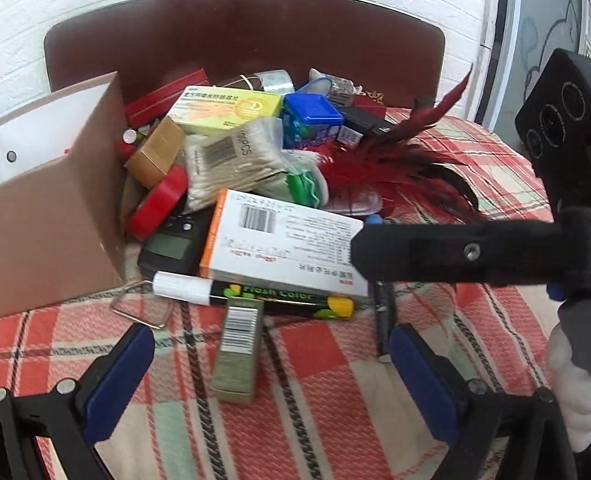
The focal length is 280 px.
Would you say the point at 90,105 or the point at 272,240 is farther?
the point at 90,105

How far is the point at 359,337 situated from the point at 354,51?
0.547m

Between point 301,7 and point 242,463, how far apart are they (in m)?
0.618

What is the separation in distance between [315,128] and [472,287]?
0.221 meters

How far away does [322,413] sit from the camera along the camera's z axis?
0.455 ft

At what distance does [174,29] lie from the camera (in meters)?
0.352

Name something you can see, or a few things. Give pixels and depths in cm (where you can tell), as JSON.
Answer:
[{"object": "gold box", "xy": [156, 152], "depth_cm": 20.0}, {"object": "brown cardboard box", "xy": [28, 239]}, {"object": "yellow-green medicine box", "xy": [227, 108], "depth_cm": 26.8}, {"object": "olive-green carton", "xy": [236, 349], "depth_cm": 14.4}, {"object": "blue-lidded tub", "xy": [312, 117], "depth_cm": 27.3}, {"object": "red tape roll", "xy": [160, 202], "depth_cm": 19.6}]

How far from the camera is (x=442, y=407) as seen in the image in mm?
65

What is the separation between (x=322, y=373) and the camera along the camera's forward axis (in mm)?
158

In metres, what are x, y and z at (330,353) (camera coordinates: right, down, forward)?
(0.023, 0.072, 0.169)

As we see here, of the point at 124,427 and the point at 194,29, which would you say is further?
the point at 194,29

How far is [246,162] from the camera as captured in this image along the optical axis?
20.9 cm

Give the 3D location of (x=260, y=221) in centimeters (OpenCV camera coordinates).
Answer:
(-2.4, -1.3, 19.5)

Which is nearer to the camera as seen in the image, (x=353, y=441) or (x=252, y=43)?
(x=353, y=441)

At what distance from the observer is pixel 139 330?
9.3 cm

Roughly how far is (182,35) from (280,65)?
0.191 meters

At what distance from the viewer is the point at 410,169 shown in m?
0.220

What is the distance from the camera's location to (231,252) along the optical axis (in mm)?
176
